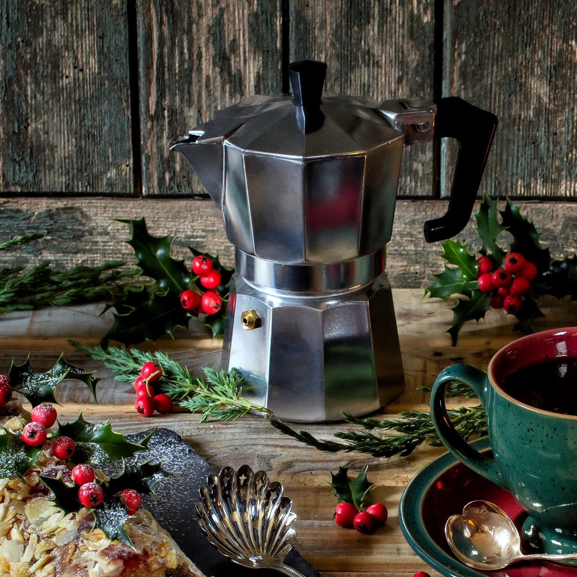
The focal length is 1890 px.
What distance is the silver moka pot from the camera at in millimeters? Answer in JSON.
Answer: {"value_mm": 1012}
From end to end, how long is the silver moka pot in millimeters? Answer in JSON.
Answer: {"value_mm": 194}
